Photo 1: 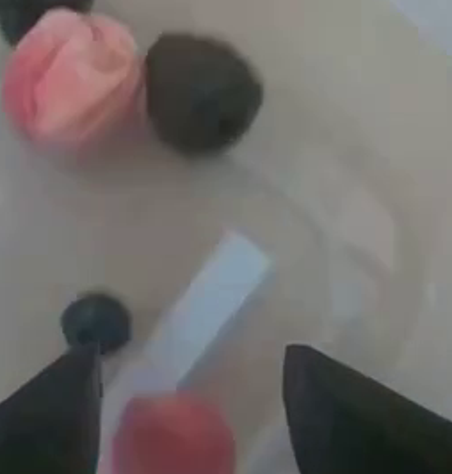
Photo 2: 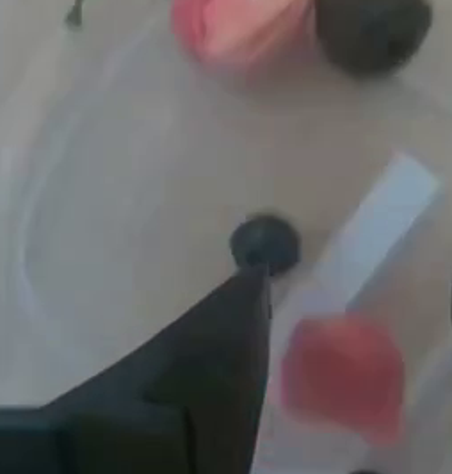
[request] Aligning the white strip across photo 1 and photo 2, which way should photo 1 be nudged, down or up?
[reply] up
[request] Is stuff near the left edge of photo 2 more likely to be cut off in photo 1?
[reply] yes
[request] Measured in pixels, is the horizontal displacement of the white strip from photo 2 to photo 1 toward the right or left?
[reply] left
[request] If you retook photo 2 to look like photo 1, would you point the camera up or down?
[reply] up
